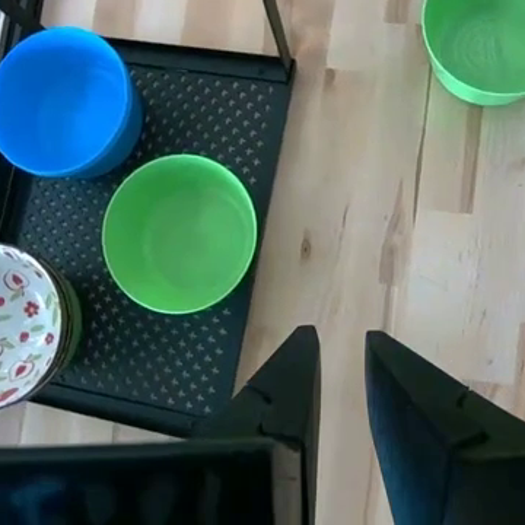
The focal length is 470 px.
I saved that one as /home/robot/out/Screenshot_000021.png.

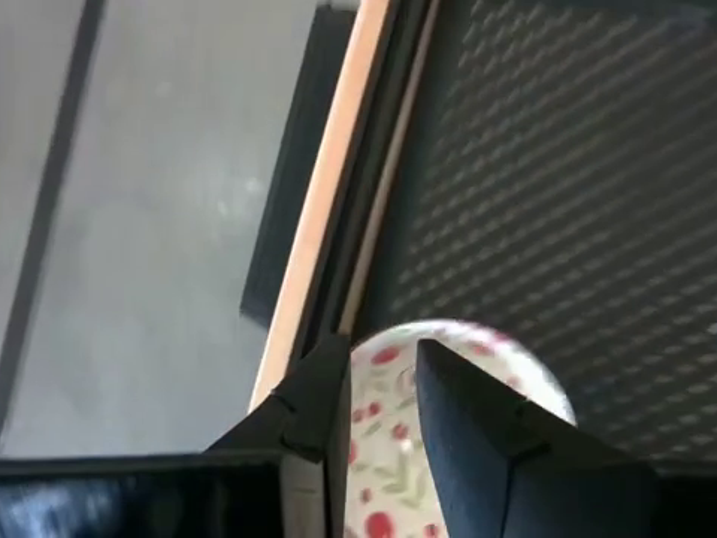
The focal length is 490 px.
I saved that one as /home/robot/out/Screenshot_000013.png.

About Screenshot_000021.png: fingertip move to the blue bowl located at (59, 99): 8.7 inches to the left, 2.1 inches up and 13.1 inches forward
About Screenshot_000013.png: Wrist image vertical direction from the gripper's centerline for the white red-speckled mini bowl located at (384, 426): down
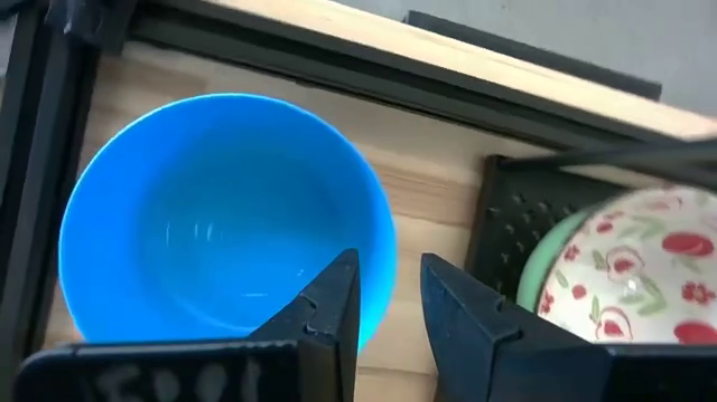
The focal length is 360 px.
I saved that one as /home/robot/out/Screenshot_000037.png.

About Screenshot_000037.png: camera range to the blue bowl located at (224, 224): 6.7 inches
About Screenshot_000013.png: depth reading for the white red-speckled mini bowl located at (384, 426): 9.9 inches
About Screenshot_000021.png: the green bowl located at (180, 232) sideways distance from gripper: 4.4 inches to the left
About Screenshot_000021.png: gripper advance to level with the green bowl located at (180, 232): 10.9 inches
